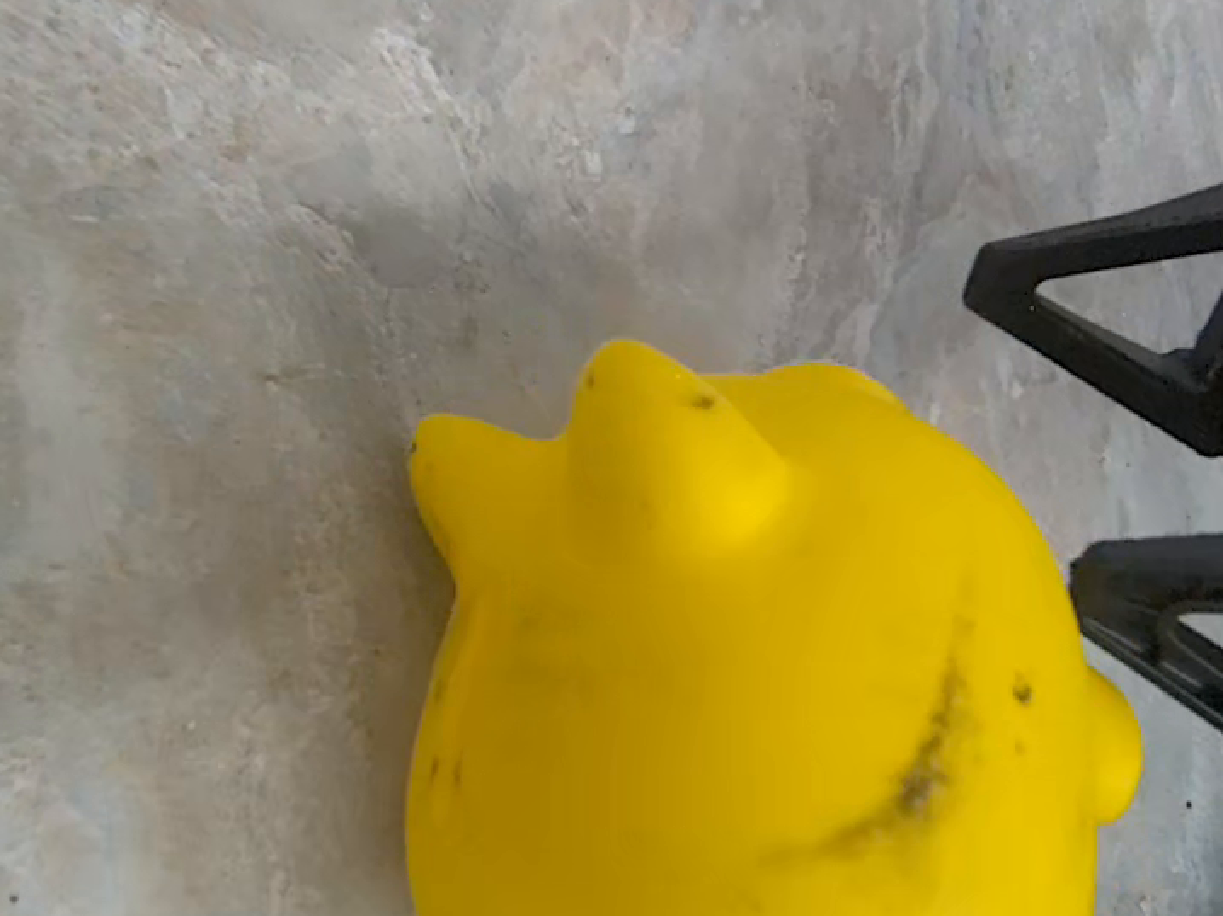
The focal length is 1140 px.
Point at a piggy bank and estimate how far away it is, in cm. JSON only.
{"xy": [770, 746], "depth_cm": 13.7}
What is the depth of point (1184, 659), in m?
0.181
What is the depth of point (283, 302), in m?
0.200
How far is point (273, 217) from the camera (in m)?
0.201
